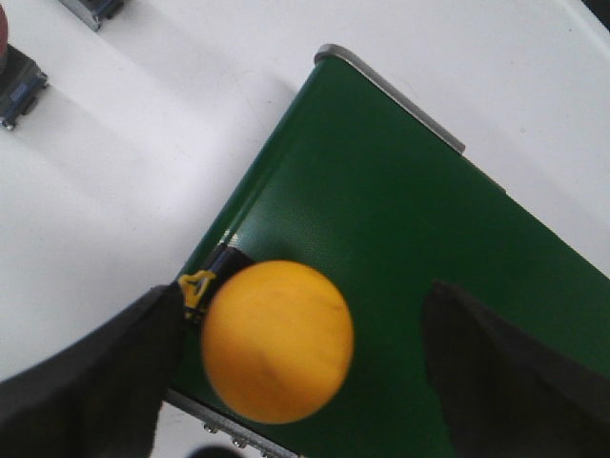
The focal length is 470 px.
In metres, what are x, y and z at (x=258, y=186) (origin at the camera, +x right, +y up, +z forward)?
(-0.019, 0.009, 0.193)

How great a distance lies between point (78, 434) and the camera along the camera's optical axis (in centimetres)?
7.1

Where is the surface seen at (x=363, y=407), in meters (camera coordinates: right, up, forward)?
(0.025, -0.086, 0.201)

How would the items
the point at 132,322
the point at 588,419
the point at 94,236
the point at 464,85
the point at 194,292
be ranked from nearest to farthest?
the point at 588,419 < the point at 132,322 < the point at 194,292 < the point at 94,236 < the point at 464,85

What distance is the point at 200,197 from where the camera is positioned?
251 mm

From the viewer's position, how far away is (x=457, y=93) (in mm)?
311

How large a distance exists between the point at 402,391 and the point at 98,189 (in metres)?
0.174

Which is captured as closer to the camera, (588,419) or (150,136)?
(588,419)

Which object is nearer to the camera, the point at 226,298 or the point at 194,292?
the point at 226,298

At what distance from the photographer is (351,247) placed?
0.204 meters

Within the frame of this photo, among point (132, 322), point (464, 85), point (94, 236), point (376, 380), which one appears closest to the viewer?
point (132, 322)

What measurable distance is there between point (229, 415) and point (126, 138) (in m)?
0.143

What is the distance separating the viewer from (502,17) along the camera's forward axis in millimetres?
327

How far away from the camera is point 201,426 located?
0.806 feet

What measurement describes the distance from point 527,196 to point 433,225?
14.4cm

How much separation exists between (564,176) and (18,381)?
1.165 feet

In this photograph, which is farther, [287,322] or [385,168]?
[385,168]

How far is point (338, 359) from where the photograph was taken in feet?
0.483

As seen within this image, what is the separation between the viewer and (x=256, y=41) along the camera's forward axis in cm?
26.6

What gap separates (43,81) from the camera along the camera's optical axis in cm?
21.6

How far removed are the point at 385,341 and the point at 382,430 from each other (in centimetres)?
3.8

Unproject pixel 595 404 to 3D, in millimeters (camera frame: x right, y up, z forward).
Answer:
(41, -28, 67)

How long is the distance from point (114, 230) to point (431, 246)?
15.5cm
